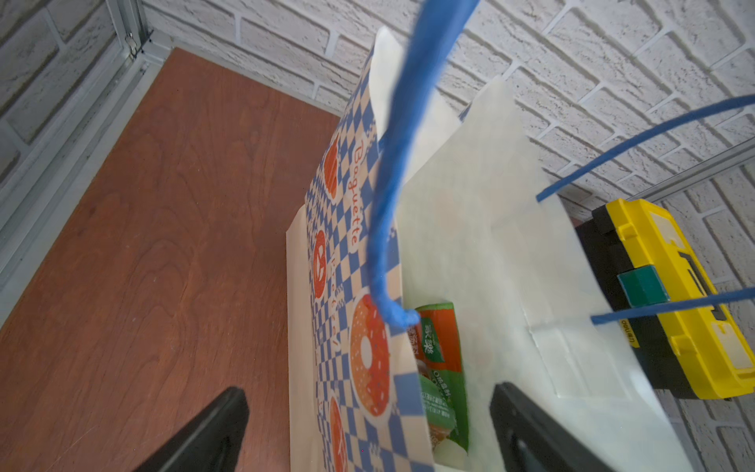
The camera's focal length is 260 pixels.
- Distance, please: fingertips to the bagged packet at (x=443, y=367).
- About 199 millimetres.
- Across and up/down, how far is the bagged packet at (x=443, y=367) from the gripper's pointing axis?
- Right 73 millimetres, down 138 millimetres.
